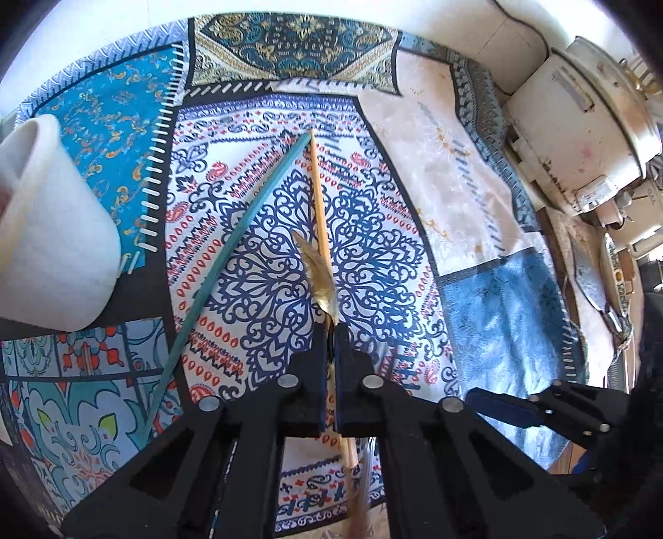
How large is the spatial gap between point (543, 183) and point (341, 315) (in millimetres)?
383

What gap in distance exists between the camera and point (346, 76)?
0.777 feet

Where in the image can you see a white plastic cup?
[54, 232]

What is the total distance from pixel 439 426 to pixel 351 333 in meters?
0.088

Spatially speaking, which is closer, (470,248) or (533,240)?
(470,248)

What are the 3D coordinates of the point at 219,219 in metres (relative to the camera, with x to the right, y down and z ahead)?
(-0.069, -0.029, 0.144)

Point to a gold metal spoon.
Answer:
(317, 270)

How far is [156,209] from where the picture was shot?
13.3 cm

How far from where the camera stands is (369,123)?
0.698 ft

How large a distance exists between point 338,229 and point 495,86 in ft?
1.396

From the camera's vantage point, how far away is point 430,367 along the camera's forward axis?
6.02 inches

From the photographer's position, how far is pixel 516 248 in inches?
8.44

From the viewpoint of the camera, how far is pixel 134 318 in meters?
0.110

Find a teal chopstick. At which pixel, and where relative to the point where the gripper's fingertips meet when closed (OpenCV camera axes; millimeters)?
[232,245], offset (-58, -48, 9)

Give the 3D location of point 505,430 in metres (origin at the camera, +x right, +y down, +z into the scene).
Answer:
(0.155, 0.147, 0.153)

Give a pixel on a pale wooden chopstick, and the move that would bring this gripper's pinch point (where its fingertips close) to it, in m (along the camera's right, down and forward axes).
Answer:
[319, 199], offset (-0.008, -0.080, 0.036)

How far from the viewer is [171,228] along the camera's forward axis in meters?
0.132

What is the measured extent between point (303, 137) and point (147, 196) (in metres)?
0.125

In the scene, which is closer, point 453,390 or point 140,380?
point 140,380

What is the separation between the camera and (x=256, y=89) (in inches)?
7.52

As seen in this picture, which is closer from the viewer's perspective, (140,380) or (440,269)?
(140,380)
